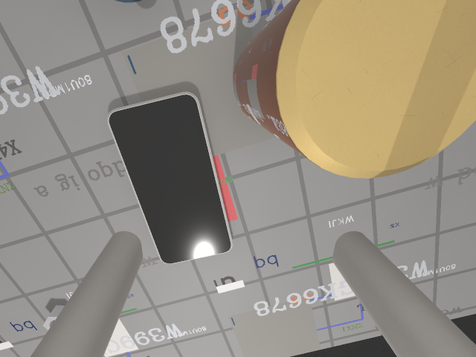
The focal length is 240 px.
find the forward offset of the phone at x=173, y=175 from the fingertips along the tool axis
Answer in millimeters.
99 millimeters or so.
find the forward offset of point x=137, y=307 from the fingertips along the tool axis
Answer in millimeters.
105 millimeters or so.
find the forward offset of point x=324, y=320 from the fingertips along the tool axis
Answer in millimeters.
112 millimeters or so.
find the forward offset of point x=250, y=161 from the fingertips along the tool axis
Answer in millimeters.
109 millimeters or so.
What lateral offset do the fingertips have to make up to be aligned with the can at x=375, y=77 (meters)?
Maybe 0.034 meters to the right.
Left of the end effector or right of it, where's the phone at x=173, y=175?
Going by the photo, left.
